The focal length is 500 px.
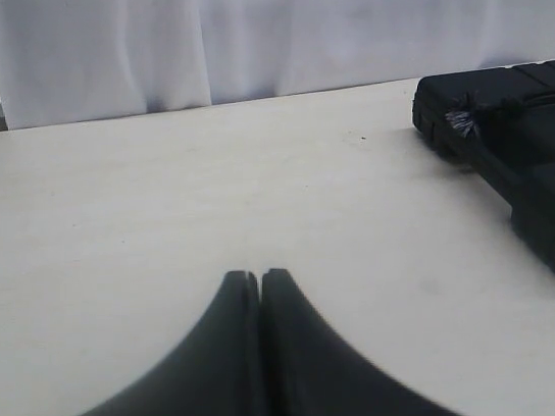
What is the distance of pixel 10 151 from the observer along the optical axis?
582mm

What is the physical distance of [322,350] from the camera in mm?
80

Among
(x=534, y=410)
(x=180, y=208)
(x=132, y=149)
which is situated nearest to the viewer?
(x=534, y=410)

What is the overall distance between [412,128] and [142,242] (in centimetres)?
33.4

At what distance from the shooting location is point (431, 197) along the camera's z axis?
468mm

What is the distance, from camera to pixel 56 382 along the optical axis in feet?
1.041

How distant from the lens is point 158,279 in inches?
15.42

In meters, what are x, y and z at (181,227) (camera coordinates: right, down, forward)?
(-0.086, 0.018, 0.445)

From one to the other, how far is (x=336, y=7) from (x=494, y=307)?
436mm

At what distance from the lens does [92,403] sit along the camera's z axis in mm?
305

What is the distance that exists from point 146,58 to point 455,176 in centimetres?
39.1

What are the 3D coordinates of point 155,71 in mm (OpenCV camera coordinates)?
(-155, -173, 631)

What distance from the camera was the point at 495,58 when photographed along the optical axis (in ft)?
2.380

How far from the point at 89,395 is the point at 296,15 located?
0.504 meters

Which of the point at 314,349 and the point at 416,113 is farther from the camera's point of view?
the point at 416,113

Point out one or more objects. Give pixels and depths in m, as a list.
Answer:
- case [526,146]: 0.437 m

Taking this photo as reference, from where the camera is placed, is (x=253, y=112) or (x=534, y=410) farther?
(x=253, y=112)

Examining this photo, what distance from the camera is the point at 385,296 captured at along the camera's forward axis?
36.8 centimetres
